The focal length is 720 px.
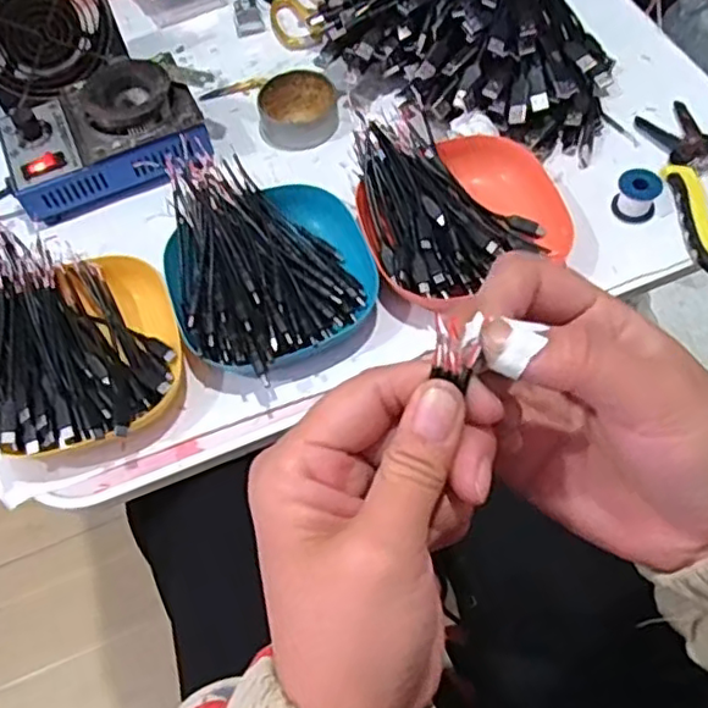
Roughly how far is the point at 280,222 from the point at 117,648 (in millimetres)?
641

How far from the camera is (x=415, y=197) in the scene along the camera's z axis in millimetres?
499

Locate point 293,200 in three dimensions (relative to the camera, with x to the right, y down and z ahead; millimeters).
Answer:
(-44, -111, 521)

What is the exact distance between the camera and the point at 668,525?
248 mm

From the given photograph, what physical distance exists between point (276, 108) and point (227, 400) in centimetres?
26.2

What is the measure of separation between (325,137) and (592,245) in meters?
0.234

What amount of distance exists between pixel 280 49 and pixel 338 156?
0.147 m

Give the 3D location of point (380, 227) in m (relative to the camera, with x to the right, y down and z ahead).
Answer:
(0.018, -0.087, 0.496)

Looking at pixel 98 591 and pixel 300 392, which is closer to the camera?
pixel 300 392

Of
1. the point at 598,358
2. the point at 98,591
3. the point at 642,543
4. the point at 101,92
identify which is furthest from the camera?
the point at 98,591

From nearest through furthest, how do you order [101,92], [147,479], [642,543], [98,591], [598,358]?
[598,358] → [642,543] → [147,479] → [101,92] → [98,591]

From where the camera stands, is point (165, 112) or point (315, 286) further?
point (165, 112)

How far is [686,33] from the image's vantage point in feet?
3.462

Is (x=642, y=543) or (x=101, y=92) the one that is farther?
(x=101, y=92)

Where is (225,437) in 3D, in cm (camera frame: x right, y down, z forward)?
(-8.3, 5.4, 46.4)

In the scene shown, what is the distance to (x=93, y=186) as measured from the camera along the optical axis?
55.1 cm

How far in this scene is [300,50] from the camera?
64.2 centimetres

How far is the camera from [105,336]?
1.611 feet

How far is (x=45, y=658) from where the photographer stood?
895 mm

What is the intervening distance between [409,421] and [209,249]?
0.305 meters

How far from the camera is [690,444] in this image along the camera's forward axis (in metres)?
0.223

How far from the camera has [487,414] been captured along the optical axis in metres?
0.226

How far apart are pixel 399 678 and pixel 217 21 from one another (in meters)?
0.640
